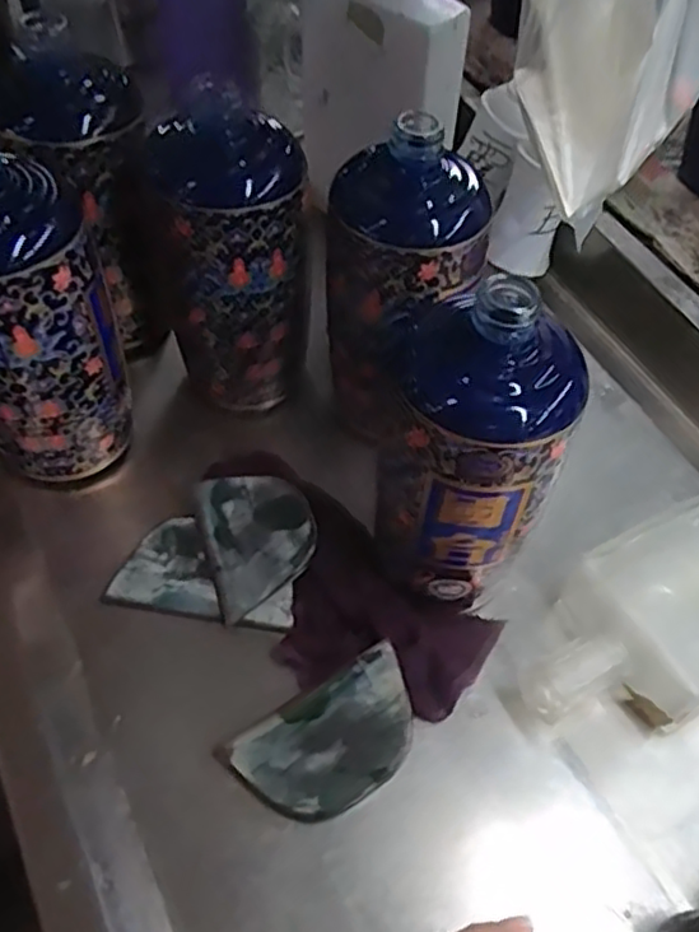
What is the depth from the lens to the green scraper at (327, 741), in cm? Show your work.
Edge pixels: (221, 760), (392, 644)
Physical size parallel to the image plane ~ 9.6 cm
Size in pixels = sqrt((392 - 221)**2 + (760 - 644)**2) = 207 px
Focal length ~ 770 px
Distance from the camera = focal length * physical size / size in pixels = 770 * 9.6 / 207 = 35.7 cm
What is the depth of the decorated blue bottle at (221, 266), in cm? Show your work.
Edge pixels: (219, 82), (217, 408)
Physical size parallel to the image plane ~ 18.4 cm
Size in pixels = sqrt((219 - 217)**2 + (408 - 82)**2) = 326 px
Distance from the camera = focal length * physical size / size in pixels = 770 * 18.4 / 326 = 43.5 cm
